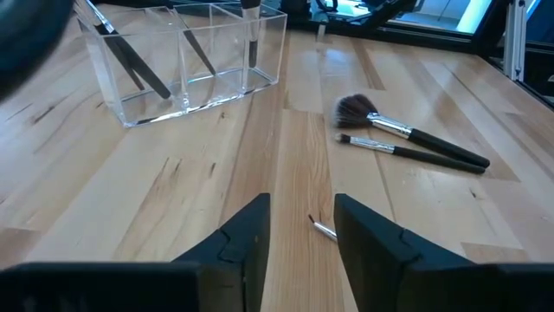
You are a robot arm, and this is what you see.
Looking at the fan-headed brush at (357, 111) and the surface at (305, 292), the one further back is the fan-headed brush at (357, 111).
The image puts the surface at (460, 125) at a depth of 13 inches.
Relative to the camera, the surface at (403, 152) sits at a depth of 10 inches.
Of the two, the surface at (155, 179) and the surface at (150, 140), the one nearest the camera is the surface at (155, 179).
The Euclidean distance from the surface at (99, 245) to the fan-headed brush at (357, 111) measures 10 inches.
